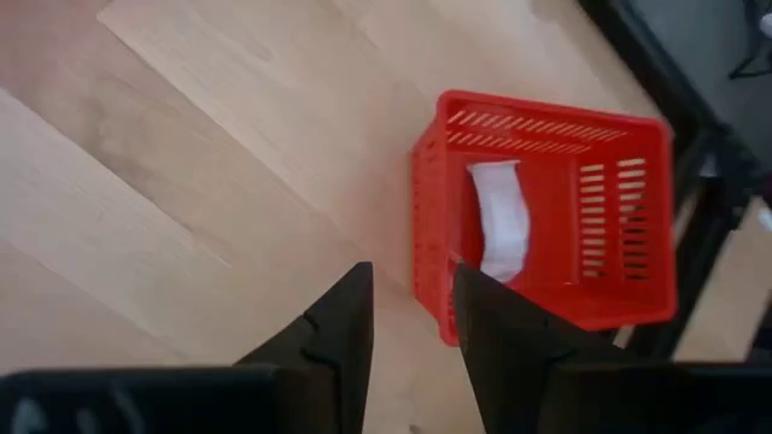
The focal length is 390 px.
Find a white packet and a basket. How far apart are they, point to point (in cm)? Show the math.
White packet: pixel (504, 218), depth ≈ 23.2 cm
Basket: pixel (594, 156), depth ≈ 25.1 cm
Offset in the image plane ≈ 7.5 cm
Depth offset = 25.1 - 23.2 = 1.9 cm
Straight-line distance = sqrt(offset in the image plane^2 + depth offset^2) = sqrt(7.5^2 + 1.9^2) = 7.7 cm
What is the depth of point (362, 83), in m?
0.22
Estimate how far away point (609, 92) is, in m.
0.28
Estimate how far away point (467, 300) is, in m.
0.10
